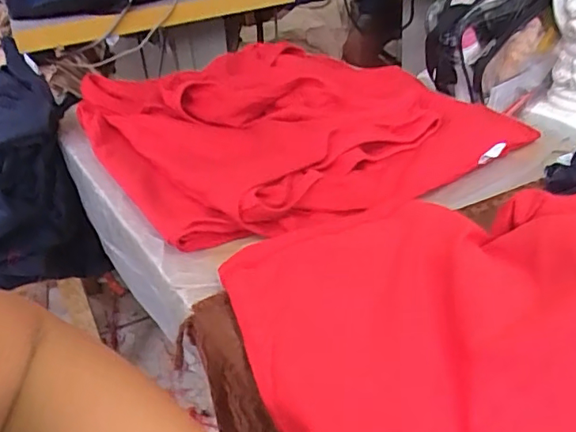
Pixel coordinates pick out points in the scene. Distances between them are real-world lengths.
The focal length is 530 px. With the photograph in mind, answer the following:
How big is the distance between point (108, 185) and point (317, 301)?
34.0 cm

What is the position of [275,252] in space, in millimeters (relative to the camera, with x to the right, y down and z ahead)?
(-10, 31, 442)

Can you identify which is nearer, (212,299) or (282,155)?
(212,299)

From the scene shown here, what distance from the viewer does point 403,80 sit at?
0.723 meters

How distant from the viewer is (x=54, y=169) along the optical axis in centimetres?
75.6

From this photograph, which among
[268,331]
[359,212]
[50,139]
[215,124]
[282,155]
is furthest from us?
[50,139]

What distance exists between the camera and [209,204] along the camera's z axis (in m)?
0.529

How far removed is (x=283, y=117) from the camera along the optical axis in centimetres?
64.8

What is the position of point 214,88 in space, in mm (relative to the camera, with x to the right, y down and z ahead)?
(-95, -166, 685)

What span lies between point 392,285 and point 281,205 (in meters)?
0.152

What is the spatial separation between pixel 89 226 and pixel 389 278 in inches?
20.44

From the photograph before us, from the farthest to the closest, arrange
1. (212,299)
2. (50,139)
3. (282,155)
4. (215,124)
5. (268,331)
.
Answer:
1. (50,139)
2. (215,124)
3. (282,155)
4. (212,299)
5. (268,331)

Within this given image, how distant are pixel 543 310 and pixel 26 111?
2.477ft

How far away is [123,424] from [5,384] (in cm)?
5.6

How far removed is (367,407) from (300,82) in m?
0.473

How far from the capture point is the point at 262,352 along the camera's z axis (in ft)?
1.186

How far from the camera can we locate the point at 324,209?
0.512 m

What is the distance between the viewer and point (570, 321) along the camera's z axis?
28.3cm

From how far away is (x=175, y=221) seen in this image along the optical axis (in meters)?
0.519

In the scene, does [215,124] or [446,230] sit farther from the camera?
[215,124]

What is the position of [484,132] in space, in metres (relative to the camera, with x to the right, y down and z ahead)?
(0.222, -0.094, 0.597)

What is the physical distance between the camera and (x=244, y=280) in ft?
1.388
